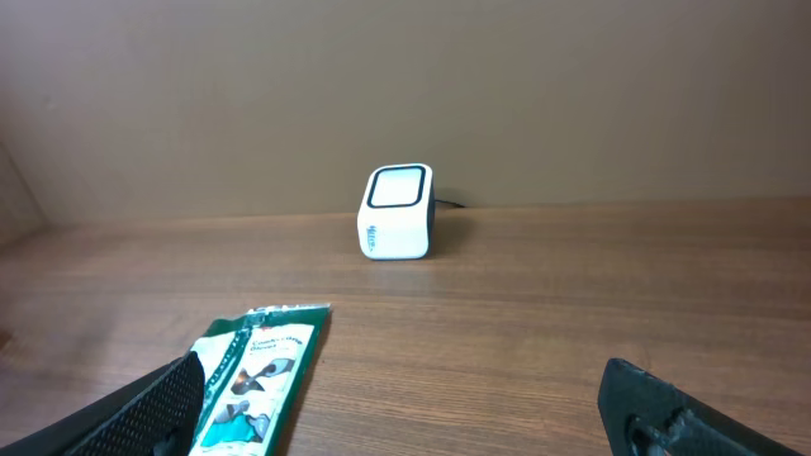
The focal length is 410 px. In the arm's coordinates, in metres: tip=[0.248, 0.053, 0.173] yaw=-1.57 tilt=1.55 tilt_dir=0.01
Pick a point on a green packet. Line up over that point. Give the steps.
Green packet: at (255, 348)
Where the gripper would land: below the picture
Error right in the picture ≈ -0.163 m
Error up in the picture ≈ 0.220 m
Picture right, in the arm's axes = (cos(yaw), sin(yaw)) = (cos(-1.57), sin(-1.57)) = (0.001, -1.000)
Picture up, in the arm's axes = (-sin(yaw), cos(yaw)) = (1.000, 0.001)
Move = error right × picture right + error up × picture up = -0.163 × (0.001, -1.000) + 0.220 × (1.000, 0.001) = (0.220, 0.163) m
New position = tip + move = (0.248, 0.053) + (0.220, 0.163) = (0.468, 0.216) m
Length of the move = √(0.220² + 0.163²) = 0.274 m
Lined up already (within 0.02 m)? 0.274 ≥ 0.02, so no
